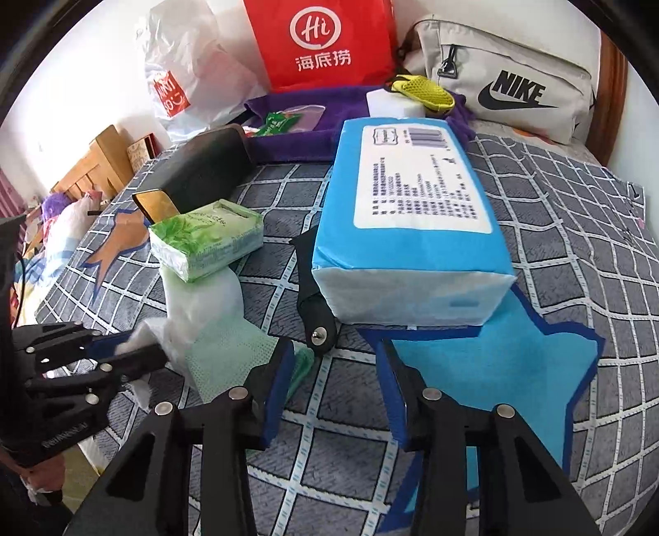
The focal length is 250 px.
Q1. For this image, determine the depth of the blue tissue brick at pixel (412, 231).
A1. 4.0 in, roughly.

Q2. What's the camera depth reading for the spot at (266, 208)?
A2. Approximately 8.7 in.

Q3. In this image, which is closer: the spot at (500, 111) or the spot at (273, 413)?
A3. That would be the spot at (273, 413).

